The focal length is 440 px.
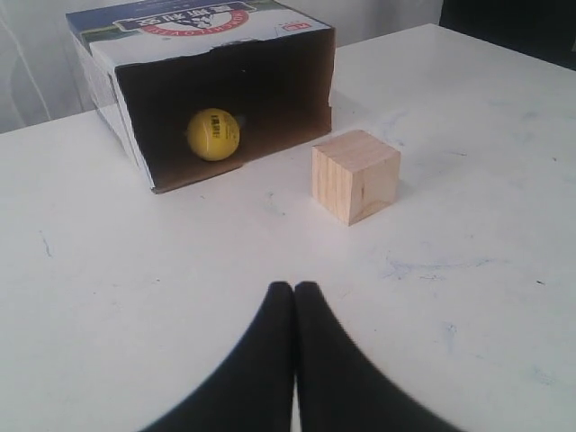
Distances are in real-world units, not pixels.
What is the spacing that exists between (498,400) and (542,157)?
0.330 metres

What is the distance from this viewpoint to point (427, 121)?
591mm

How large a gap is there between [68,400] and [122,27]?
0.376 metres

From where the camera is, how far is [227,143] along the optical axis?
49.7 centimetres

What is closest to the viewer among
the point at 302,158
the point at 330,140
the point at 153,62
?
the point at 153,62

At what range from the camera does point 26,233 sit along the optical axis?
1.393 feet

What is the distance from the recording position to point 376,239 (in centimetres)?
40.7

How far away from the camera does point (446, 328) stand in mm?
329

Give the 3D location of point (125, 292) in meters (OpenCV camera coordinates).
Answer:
(-0.132, 0.078, 0.363)

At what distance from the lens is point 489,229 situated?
41.7 centimetres

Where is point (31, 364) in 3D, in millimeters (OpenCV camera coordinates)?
(-178, 118, 313)

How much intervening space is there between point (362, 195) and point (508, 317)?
5.99 inches

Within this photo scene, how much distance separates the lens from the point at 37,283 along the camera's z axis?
0.373 meters

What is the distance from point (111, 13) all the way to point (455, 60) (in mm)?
552

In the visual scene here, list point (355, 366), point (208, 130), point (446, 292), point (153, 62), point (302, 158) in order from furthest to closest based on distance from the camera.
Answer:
point (302, 158), point (208, 130), point (153, 62), point (446, 292), point (355, 366)

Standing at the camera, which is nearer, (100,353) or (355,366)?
(355,366)

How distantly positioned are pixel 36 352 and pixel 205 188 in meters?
0.219

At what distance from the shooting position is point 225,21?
501 millimetres

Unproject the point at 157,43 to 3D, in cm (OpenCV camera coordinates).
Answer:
(-12.9, -15.1, 44.2)

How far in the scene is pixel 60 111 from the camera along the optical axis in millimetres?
675

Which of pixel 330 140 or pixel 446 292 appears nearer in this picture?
pixel 446 292

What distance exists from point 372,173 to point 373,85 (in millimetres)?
329

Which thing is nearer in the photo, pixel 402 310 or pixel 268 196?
pixel 402 310
